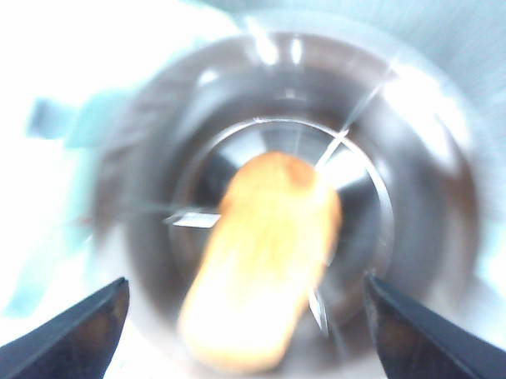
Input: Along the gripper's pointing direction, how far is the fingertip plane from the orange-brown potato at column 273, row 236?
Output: Looking down the gripper's axis, the fingertips are behind the orange-brown potato at column 273, row 236 by 0.044 meters.
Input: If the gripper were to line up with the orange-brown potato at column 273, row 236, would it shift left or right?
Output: The orange-brown potato at column 273, row 236 lies to the gripper's right.
